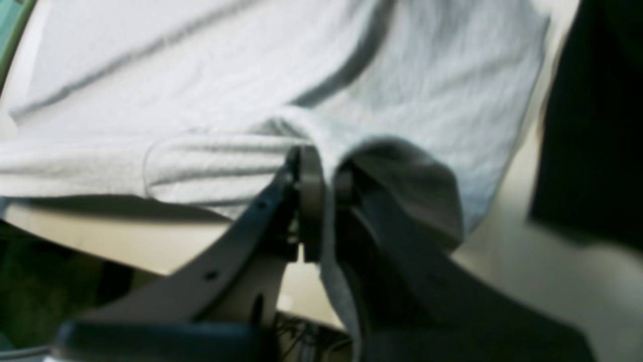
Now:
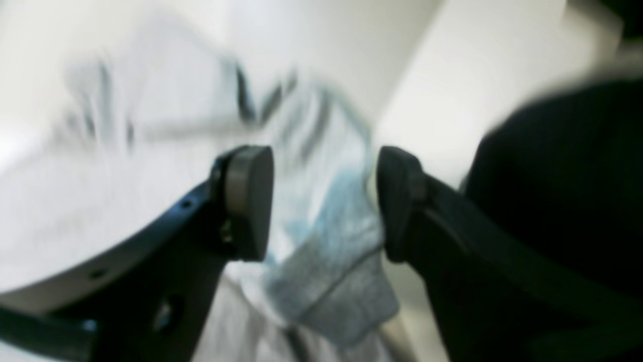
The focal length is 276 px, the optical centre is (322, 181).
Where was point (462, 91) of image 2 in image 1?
out of view
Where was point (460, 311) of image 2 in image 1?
on the gripper
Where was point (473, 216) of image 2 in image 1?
on the gripper
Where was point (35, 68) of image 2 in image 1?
out of view
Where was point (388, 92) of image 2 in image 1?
out of view
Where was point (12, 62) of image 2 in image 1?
out of view
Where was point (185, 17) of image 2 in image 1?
out of view
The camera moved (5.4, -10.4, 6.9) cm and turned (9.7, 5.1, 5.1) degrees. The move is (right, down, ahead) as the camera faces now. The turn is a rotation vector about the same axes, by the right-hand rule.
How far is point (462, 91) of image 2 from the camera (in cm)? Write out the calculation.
Match in image 1: out of view, so can't triangulate
Estimated depth ≈ 16.9 cm
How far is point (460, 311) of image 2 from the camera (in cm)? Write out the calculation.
Match in image 1: it moves with the camera, so can't triangulate
Estimated depth ≈ 6.4 cm
